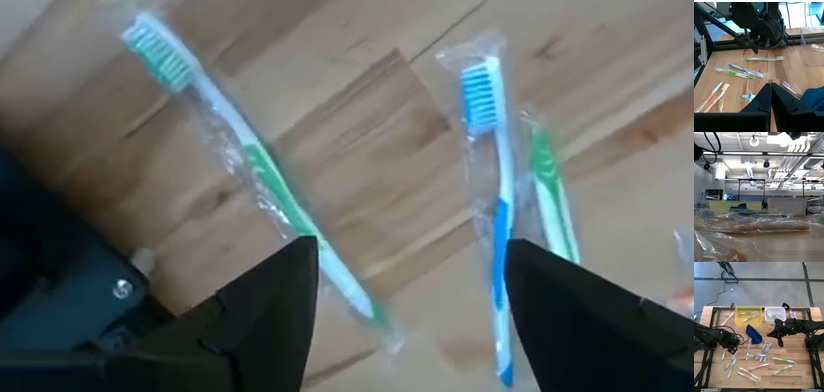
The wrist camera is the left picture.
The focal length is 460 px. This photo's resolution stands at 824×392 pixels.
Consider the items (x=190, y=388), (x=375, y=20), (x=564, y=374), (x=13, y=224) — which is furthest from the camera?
(x=13, y=224)

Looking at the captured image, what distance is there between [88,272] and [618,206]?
0.25m

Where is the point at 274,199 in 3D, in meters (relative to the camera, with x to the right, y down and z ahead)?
(-0.034, 0.001, 0.220)

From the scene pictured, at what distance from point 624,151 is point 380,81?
11.5 cm

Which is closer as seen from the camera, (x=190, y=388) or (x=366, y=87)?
(x=190, y=388)

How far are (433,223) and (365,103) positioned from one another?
0.07m

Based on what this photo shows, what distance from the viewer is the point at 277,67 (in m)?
0.19

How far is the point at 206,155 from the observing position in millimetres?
212

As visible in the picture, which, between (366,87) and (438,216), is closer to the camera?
(366,87)

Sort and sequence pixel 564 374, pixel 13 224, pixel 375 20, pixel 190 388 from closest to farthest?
1. pixel 190 388
2. pixel 564 374
3. pixel 375 20
4. pixel 13 224

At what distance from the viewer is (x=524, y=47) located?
0.605ft

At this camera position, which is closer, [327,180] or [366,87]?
[366,87]

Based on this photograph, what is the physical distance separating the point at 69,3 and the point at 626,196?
256 mm

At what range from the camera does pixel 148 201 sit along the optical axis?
22.3 cm

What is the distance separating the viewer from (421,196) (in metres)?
0.22

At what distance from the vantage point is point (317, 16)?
0.18 m

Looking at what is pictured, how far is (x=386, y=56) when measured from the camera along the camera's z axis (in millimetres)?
189

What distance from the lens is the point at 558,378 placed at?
0.08 metres

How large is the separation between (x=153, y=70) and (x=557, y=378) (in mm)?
175

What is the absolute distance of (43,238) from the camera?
20.7 centimetres

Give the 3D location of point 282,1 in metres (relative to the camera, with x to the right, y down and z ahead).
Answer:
(-0.026, -0.076, 0.181)

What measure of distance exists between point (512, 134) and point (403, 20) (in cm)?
6.9

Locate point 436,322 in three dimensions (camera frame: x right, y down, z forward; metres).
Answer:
(0.049, 0.069, 0.252)
